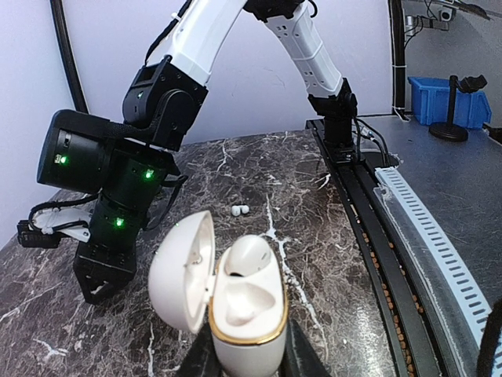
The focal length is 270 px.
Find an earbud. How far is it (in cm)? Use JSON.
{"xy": [249, 254], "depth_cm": 8.8}
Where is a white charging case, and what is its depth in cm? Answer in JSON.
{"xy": [248, 305], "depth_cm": 7.4}
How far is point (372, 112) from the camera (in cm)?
73.6
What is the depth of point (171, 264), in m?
0.069
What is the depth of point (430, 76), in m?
0.778
